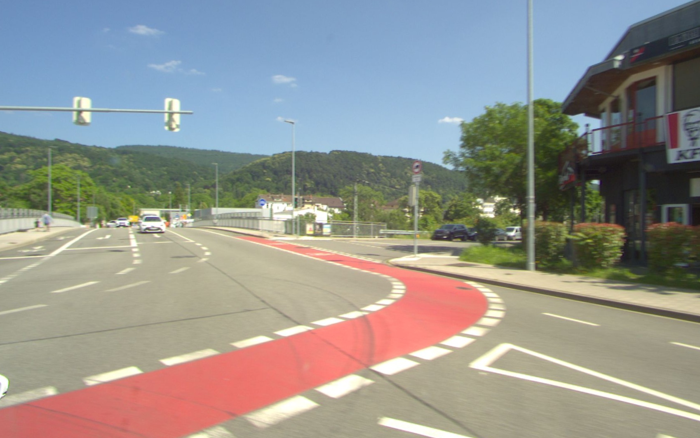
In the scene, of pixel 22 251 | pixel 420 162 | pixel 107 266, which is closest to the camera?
pixel 107 266

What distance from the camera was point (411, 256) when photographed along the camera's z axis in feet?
60.2

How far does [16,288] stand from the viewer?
9.09 meters

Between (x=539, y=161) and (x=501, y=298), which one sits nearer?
(x=501, y=298)

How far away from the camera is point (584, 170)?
16.6 metres

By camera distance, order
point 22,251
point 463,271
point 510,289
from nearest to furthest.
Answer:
point 510,289 → point 463,271 → point 22,251

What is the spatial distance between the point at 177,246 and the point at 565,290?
18.8m

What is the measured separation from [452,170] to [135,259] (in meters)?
16.0

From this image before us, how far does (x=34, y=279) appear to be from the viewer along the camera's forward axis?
418 inches

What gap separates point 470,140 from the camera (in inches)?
841

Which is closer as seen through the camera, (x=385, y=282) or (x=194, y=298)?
(x=194, y=298)

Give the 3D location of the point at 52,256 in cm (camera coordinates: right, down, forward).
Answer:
(-1226, 151, 1720)

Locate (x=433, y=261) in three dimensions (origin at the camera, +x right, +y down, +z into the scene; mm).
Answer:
(3157, 1554, 15216)

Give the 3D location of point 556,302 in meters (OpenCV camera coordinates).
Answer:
(4.28, 1.66, 8.22)

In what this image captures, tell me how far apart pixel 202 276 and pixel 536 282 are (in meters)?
8.63

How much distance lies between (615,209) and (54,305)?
751 inches

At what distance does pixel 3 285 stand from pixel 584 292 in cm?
1312

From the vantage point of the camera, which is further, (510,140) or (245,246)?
(245,246)

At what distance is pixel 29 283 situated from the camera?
32.3ft

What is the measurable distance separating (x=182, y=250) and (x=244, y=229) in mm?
24613

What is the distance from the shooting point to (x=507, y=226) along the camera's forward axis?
177 feet

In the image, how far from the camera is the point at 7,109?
1494cm

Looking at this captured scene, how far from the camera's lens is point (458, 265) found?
13.8m
